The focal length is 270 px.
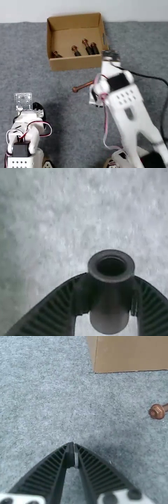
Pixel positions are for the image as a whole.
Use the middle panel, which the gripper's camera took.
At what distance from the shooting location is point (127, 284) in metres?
0.11

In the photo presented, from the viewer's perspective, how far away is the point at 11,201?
0.24 m

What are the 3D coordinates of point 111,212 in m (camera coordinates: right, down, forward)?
(0.023, -0.033, 0.221)

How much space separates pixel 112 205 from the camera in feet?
0.72

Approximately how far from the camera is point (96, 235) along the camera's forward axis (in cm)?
23.0

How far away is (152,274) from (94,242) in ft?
0.19

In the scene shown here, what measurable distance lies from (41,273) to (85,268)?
41mm

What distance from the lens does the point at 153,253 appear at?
0.735ft

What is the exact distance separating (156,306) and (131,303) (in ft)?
0.06

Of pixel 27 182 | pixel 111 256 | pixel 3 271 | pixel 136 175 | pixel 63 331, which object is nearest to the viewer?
pixel 63 331

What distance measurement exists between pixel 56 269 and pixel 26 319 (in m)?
0.15

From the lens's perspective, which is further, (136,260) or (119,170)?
(136,260)

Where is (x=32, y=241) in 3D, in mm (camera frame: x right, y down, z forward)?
(-44, -9, 245)

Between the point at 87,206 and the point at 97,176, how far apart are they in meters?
0.03

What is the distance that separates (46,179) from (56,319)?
150 millimetres

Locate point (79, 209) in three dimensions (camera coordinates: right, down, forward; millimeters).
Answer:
(-4, -36, 226)

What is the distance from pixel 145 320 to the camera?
0.10 meters

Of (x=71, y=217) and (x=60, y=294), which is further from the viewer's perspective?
(x=71, y=217)

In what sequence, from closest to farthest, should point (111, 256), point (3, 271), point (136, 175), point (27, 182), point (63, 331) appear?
1. point (63, 331)
2. point (111, 256)
3. point (136, 175)
4. point (27, 182)
5. point (3, 271)

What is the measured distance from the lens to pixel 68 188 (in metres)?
0.22

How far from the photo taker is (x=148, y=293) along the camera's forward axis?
0.373 ft

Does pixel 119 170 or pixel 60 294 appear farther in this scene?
pixel 119 170

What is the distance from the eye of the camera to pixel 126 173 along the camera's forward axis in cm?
20.7
